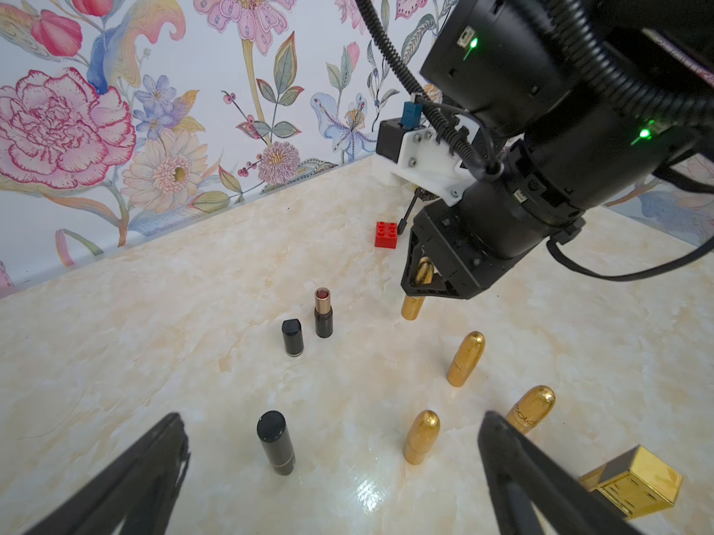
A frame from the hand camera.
The red brick seen at (386, 235) — depth? [millimetres] Reply in plain English.
The depth is 454 mm.
How far away does the uncapped black lipstick seen at (322, 312) sit from the point where this was shot? [millimetres] Reply in plain English.
Roughly 322 mm from the viewpoint.
distance from the closed black lipstick seen at (275, 442) to the red brick seen at (386, 235)? [millimetres] Reply in plain English.
Roughly 312 mm in a straight line.
In terms of depth, which comes first from the camera: the point at (689, 472) or the closed black lipstick seen at (275, 442)? Reply in plain English.
Closer: the closed black lipstick seen at (275, 442)
the depth at the point at (276, 167)? [millimetres] Reply in plain English.
Estimated at 573 mm.
What is the depth value of the point at (130, 291)? [millimetres] Reply in plain English.
Around 376 mm.
Range to the point at (64, 351)? [millimetres] Reply in plain English.
Around 315 mm.
